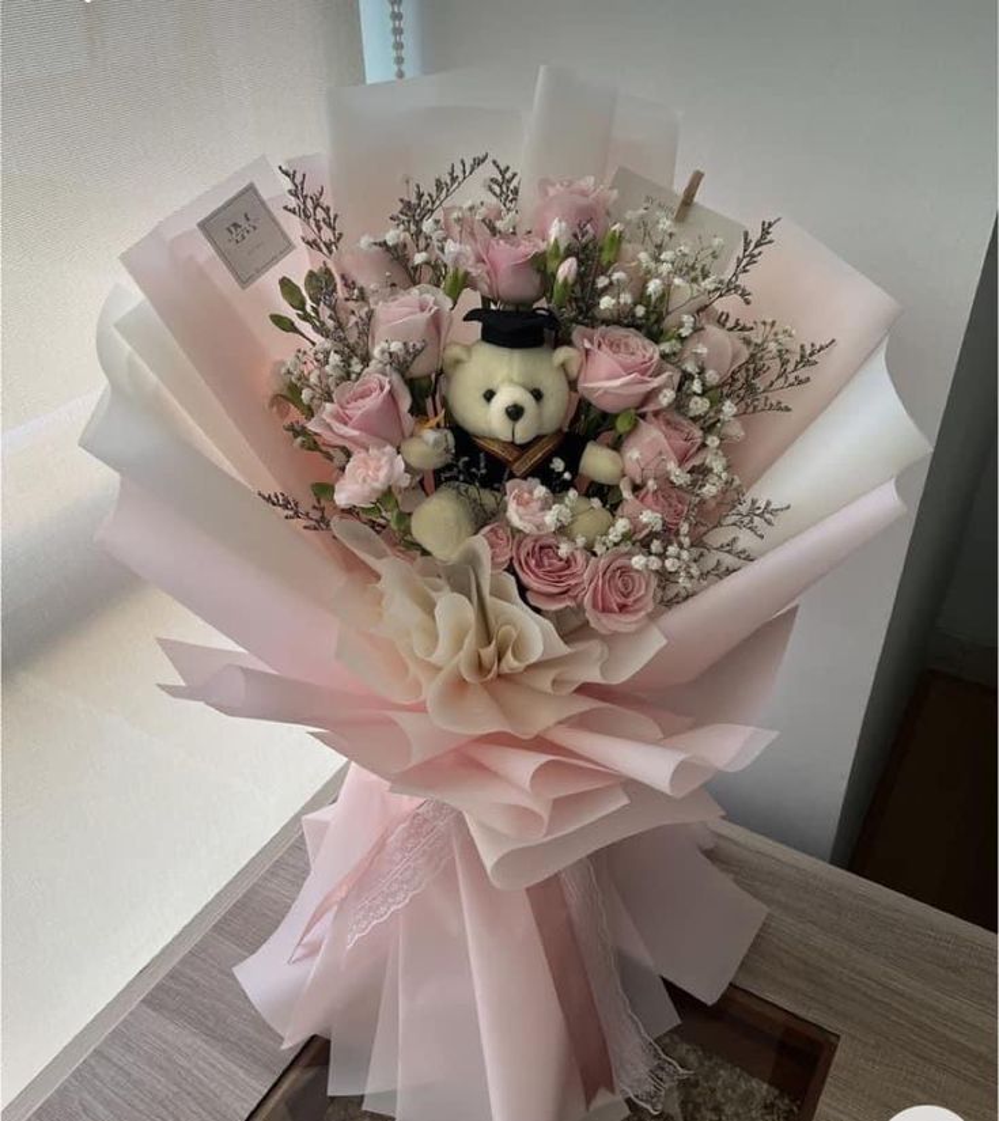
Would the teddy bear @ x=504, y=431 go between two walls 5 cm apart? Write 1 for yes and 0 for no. 0
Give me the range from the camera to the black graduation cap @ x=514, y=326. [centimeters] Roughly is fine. 79 cm
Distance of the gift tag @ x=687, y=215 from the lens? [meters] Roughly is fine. 0.87 m
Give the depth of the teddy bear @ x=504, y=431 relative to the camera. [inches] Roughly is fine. 31 in
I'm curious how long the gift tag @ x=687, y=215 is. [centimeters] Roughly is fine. 9 cm
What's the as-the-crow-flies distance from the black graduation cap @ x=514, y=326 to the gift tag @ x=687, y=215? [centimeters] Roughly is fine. 16 cm
